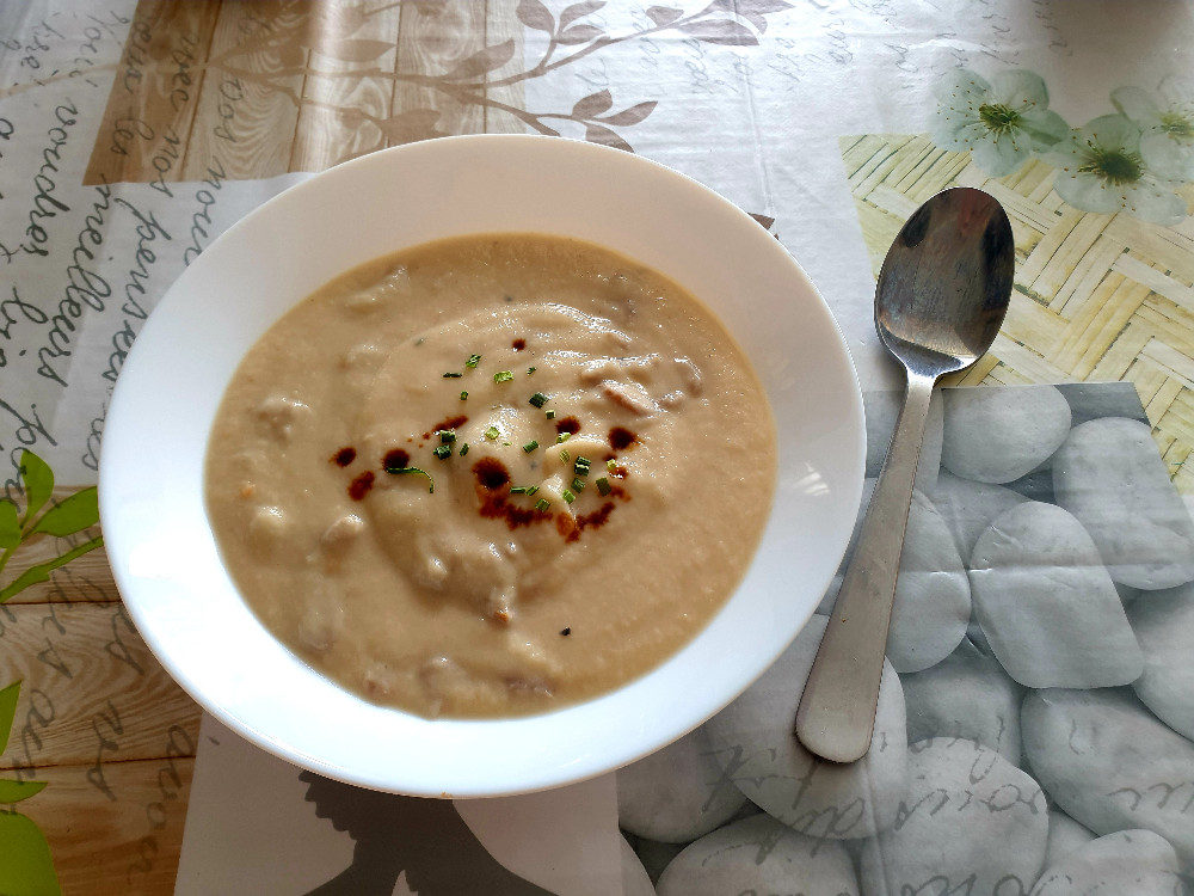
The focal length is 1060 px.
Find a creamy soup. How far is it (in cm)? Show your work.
Location: (493, 473)
Opposite edges: (211, 507), (770, 440)
Size in the image = √((770 − 211)² + (507 − 440)²) = 563 px
True size ≈ 18.3 cm
Depth = focal length × true size ÷ size in the image = 1060 × 18.3 ÷ 563 = 34.5 cm
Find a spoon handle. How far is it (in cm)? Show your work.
Location: (865, 603)
Opposite edges: (825, 758), (922, 374)
Size in the image = √((922 − 825)² + (758 − 374)²) = 396 px
True size ≈ 12.2 cm
Depth = focal length × true size ÷ size in the image = 1060 × 12.2 ÷ 396 = 32.7 cm
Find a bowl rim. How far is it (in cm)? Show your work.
Location: (457, 726)
Opposite edges: (117, 583), (851, 362)
Size in the image = √((851 − 117)² + (583 − 362)²) = 767 px
True size ≈ 23.0 cm
Depth = focal length × true size ÷ size in the image = 1060 × 23.0 ÷ 767 = 31.8 cm
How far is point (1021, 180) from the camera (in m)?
0.446
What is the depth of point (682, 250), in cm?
37.9
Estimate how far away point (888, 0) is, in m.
0.504
